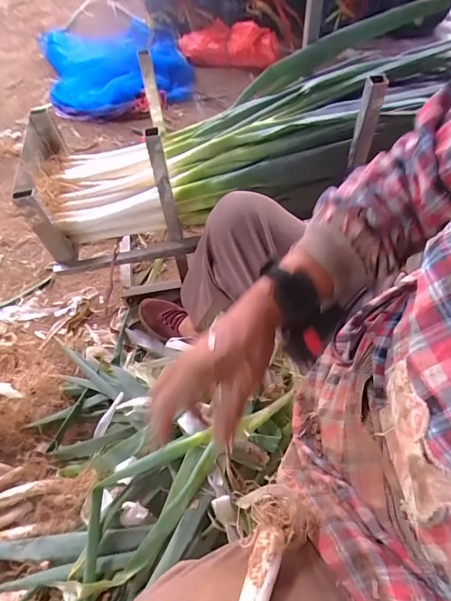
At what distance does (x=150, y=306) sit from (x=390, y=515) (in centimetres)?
65.4

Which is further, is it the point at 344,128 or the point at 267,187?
the point at 267,187

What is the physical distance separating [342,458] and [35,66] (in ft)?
5.654

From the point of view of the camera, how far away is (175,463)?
0.574 meters

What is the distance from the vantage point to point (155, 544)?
1.763 feet

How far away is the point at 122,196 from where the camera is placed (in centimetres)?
73.3

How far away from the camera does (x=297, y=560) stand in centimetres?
29.3

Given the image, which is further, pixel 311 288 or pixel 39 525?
pixel 39 525

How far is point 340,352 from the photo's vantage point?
440 millimetres

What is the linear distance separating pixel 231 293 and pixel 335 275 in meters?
0.224

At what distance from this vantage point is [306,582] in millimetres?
275

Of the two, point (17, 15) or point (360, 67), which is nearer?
point (360, 67)

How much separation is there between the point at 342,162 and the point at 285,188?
0.352 feet

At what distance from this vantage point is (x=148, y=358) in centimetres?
78.3

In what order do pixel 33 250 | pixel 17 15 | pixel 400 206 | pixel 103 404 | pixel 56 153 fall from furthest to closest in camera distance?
pixel 17 15 → pixel 33 250 → pixel 56 153 → pixel 103 404 → pixel 400 206

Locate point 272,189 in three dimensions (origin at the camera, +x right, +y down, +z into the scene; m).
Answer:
(0.088, -0.207, 0.687)

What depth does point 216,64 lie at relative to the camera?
100.7cm

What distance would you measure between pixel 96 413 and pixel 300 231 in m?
0.529

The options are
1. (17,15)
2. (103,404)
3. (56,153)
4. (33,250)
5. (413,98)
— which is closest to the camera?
(413,98)

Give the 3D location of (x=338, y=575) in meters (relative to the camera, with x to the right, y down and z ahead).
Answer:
(0.086, 0.208, 0.280)

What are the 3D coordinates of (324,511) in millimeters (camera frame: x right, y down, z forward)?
(90, 192, 336)

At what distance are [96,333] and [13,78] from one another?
1140 millimetres

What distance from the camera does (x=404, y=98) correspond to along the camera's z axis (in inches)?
23.30
